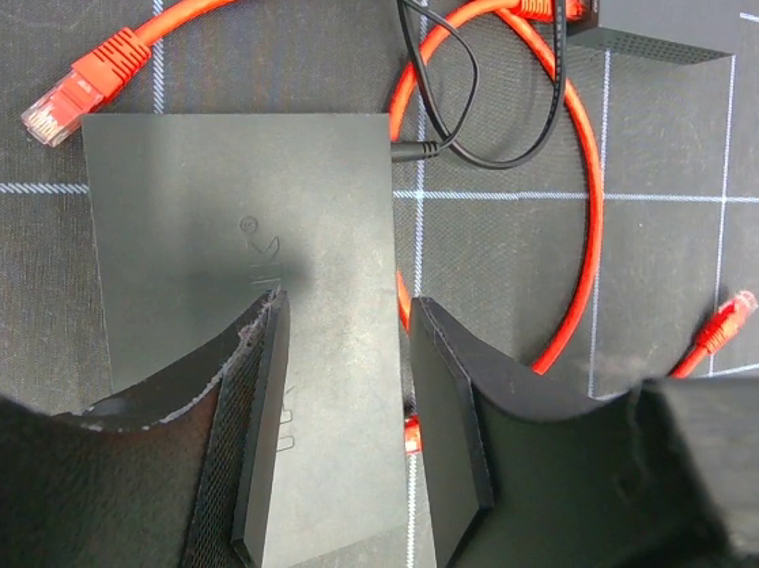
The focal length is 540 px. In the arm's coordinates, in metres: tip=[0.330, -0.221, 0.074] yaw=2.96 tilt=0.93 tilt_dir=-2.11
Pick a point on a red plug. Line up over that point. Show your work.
Red plug: at (722, 326)
Spot straight below the gripper: (305, 295)
Error right in the picture ≈ 0.263 m
Error up in the picture ≈ -0.035 m
Picture right, in the arm's axes = (cos(yaw), sin(yaw)) = (cos(2.96), sin(2.96)) = (-0.984, 0.181)
Picture up, in the arm's axes = (-sin(yaw), cos(yaw)) = (-0.181, -0.984)
Move = error right · picture right + error up · picture up = 0.263 · (-0.984, 0.181) + (-0.035) · (-0.181, -0.984) = (-0.252, 0.082) m
Goal = tip + move = (0.330, -0.221) + (-0.252, 0.082) = (0.078, -0.139) m
Length of the move = √((-0.252)² + 0.082²) = 0.265 m
Lined up before moving (within 0.02 m)? 0.265 ≥ 0.02, so no
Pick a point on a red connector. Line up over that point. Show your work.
Red connector: at (97, 78)
Spot straight below the gripper: (305, 295)
Error right in the picture ≈ -0.062 m
Error up in the picture ≈ 0.069 m
Picture right, in the arm's axes = (cos(yaw), sin(yaw)) = (cos(2.96), sin(2.96)) = (-0.984, 0.181)
Picture up, in the arm's axes = (-sin(yaw), cos(yaw)) = (-0.181, -0.984)
Move = error right · picture right + error up · picture up = -0.062 · (-0.984, 0.181) + 0.069 · (-0.181, -0.984) = (0.049, -0.079) m
Goal = tip + move = (0.330, -0.221) + (0.049, -0.079) = (0.379, -0.300) m
Length of the move = √(0.049² + (-0.079)²) = 0.093 m
Lined up before moving (within 0.02 m)? 0.093 ≥ 0.02, so no
